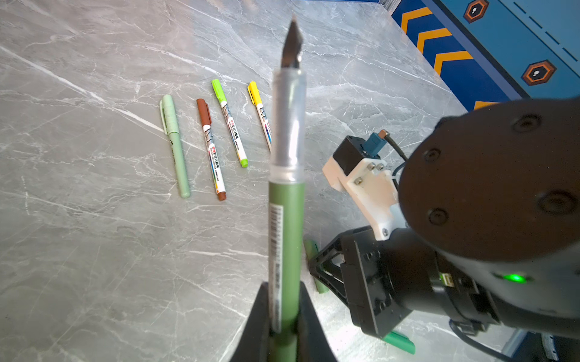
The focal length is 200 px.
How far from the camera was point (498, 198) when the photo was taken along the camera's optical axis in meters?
0.068

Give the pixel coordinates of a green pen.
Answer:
(287,225)

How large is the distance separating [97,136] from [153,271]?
0.161 metres

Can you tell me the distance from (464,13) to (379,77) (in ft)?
1.000

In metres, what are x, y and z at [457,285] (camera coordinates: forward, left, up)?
(0.125, -0.107, -0.062)

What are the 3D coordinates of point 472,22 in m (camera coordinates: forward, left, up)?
(0.496, -0.461, 0.355)

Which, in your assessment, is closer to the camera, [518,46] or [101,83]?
[101,83]

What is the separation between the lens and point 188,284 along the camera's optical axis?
0.205 m

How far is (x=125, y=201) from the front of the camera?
0.217m

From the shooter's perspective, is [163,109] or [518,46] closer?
[163,109]

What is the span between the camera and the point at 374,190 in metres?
0.185

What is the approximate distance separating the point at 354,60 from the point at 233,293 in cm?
47.2

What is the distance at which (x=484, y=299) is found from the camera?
0.119 meters

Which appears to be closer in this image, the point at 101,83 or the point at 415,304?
the point at 415,304

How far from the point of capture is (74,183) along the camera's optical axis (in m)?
0.211

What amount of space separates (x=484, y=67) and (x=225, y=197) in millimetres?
673

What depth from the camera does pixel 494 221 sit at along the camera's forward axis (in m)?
0.067

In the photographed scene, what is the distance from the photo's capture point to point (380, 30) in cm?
53.3
